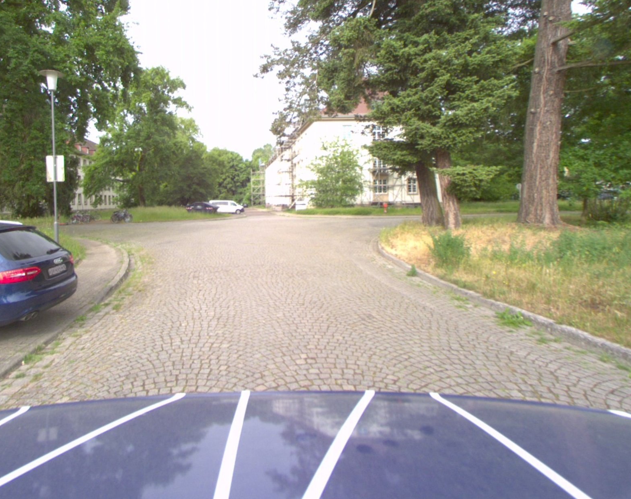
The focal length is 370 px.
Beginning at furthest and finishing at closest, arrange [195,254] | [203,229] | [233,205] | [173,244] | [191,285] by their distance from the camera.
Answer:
[233,205]
[203,229]
[173,244]
[195,254]
[191,285]

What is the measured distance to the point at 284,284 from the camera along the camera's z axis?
7.61 meters

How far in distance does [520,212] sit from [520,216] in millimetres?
155

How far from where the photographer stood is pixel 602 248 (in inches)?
344

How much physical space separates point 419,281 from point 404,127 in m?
6.25

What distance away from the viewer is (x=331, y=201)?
4113 centimetres

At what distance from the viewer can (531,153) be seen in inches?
504

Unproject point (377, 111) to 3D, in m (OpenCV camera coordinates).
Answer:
(1.82, -4.26, 11.43)

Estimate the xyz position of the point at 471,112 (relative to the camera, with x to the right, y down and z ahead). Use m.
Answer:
(4.07, -3.72, 10.53)

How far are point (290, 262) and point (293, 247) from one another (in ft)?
10.3

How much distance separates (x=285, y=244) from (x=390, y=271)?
5.57 m

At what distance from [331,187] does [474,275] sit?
33.6 metres

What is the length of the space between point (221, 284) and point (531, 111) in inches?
442

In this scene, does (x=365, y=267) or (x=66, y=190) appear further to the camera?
(x=66, y=190)

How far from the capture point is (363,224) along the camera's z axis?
25381mm

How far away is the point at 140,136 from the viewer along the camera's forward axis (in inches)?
2050

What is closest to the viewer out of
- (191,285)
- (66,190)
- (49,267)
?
(49,267)

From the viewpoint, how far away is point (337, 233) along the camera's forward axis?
19465 mm

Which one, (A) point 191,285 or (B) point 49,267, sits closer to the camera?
(B) point 49,267

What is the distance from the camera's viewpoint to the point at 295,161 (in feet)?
200

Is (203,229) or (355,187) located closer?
(203,229)

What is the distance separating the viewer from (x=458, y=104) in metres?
11.7

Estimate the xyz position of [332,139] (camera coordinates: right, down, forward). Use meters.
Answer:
(1.85, -14.02, 46.77)
